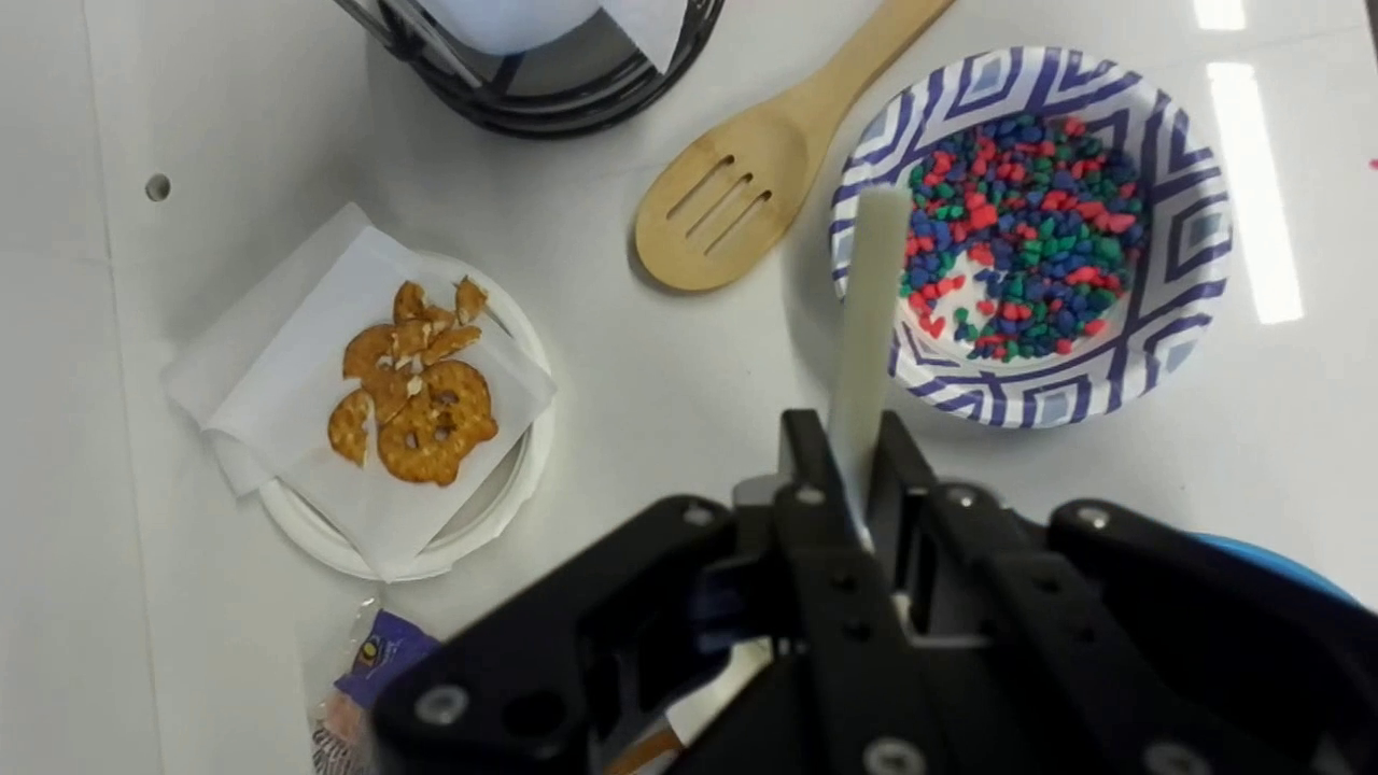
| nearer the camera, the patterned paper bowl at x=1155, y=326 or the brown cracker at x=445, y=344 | The patterned paper bowl. |
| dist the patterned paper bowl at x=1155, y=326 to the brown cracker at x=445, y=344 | 0.301 metres. |
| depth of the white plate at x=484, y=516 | 0.368 metres. |
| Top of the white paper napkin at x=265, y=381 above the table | 0.032 metres. |
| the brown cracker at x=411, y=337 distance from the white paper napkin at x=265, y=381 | 0.072 metres. |
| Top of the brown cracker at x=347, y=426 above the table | 0.015 metres. |
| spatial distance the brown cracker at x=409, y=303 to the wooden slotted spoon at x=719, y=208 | 0.151 metres. |
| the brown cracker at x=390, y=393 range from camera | 0.368 metres. |
